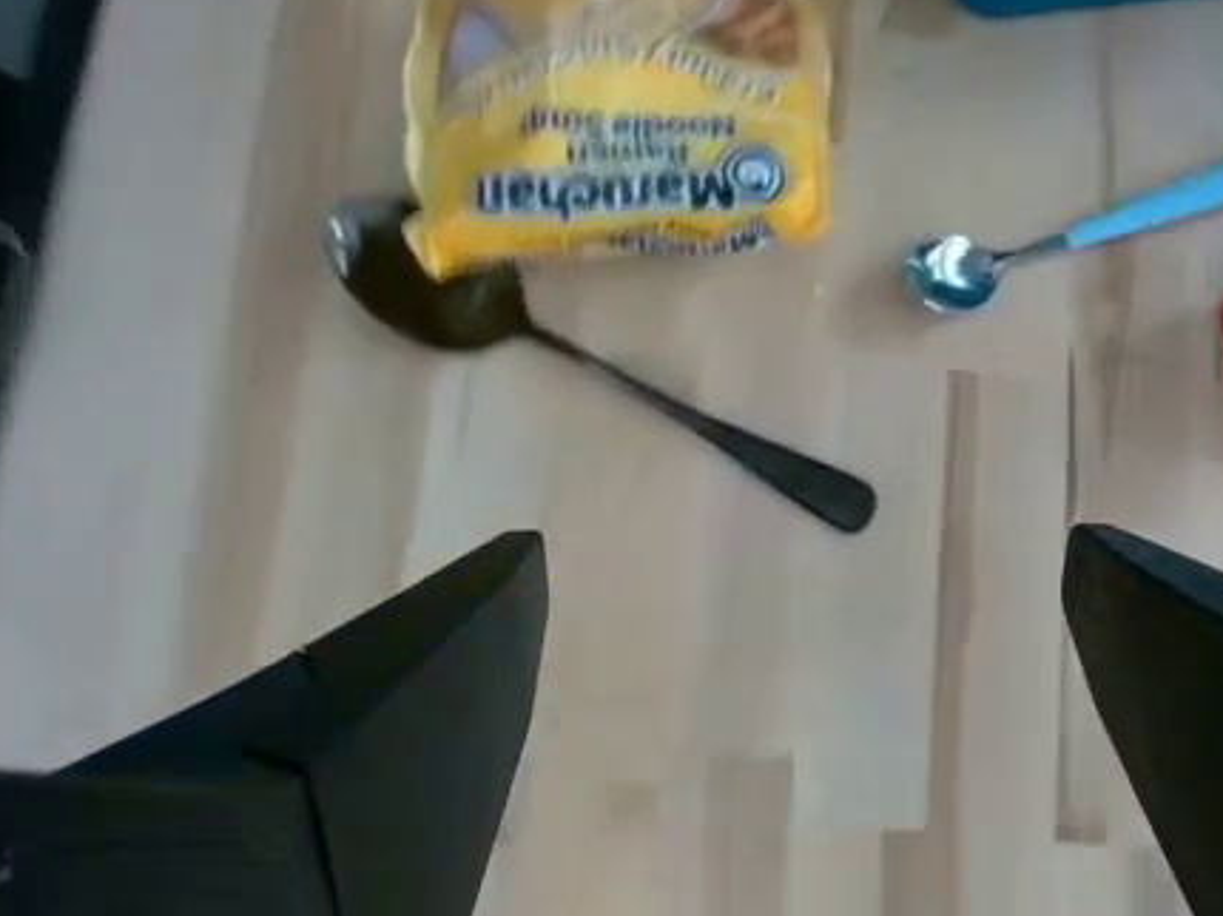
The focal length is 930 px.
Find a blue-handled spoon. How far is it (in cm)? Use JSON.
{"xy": [954, 268], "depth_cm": 31.8}
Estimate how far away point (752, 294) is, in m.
0.330
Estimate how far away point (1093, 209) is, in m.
0.343
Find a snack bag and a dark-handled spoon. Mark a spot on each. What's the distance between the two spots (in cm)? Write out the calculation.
Snack bag: at (618, 95), depth ≈ 29.2 cm
Dark-handled spoon: at (462, 314), depth ≈ 31.2 cm
Difference across the image ≈ 8.7 cm
Depth difference = 31.2 − 29.2 = 2.0 cm
Total distance = √(difference across the image² + depth difference²) = √(8.7² + 2.0²) = 8.9 cm
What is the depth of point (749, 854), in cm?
29.5
